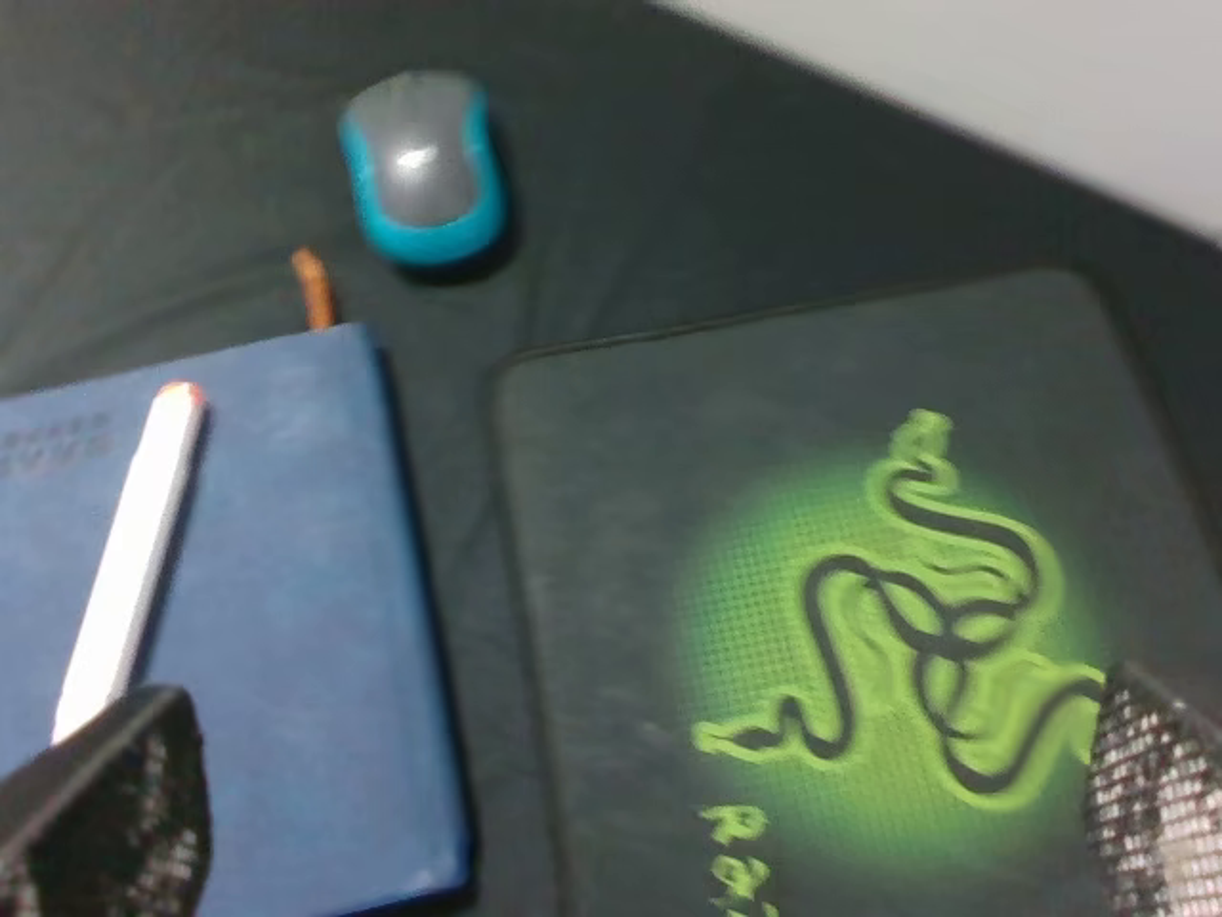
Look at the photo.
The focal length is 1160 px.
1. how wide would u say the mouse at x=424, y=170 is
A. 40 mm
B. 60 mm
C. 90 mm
B. 60 mm
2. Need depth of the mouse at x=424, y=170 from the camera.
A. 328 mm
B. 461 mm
B. 461 mm
